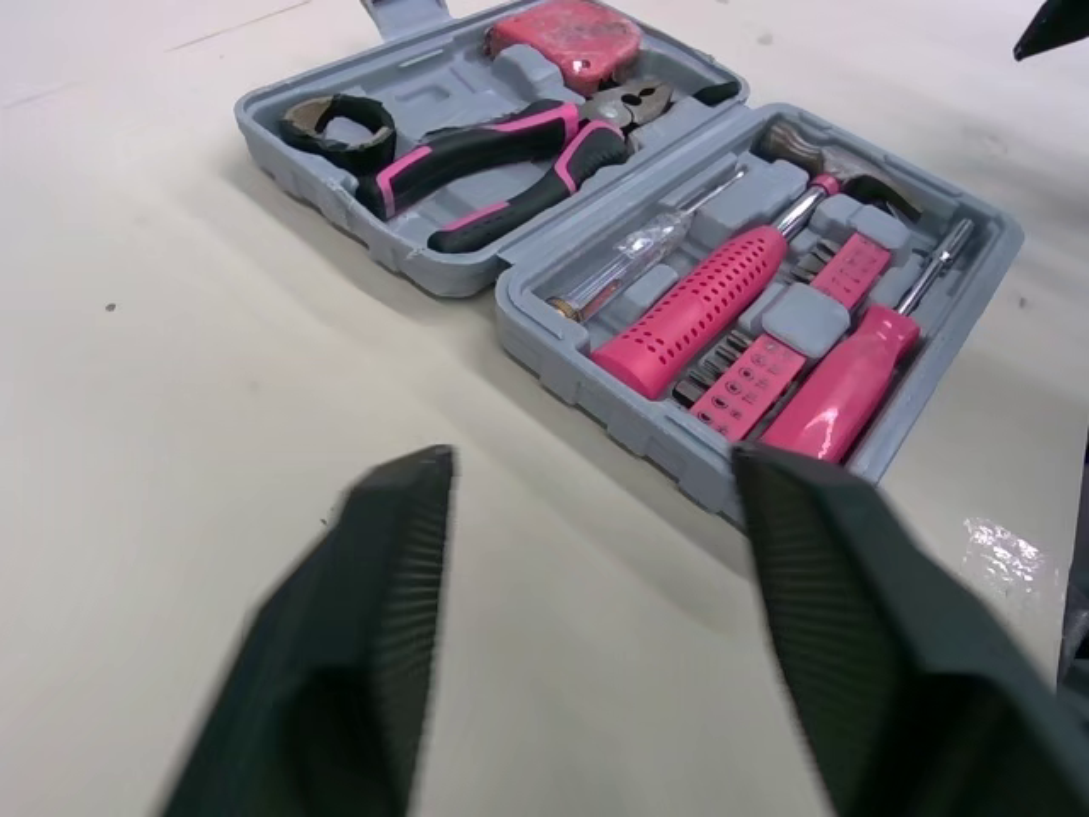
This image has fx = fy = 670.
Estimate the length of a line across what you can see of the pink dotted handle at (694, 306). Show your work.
Actual span: about 2.0 cm
Endpoints: (676, 285), (717, 333)
Span in the image = sqrt((717 - 676)^2 + (333 - 285)^2) = 63 px
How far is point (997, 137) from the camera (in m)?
0.32
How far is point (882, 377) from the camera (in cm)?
19.1
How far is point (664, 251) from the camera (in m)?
0.22
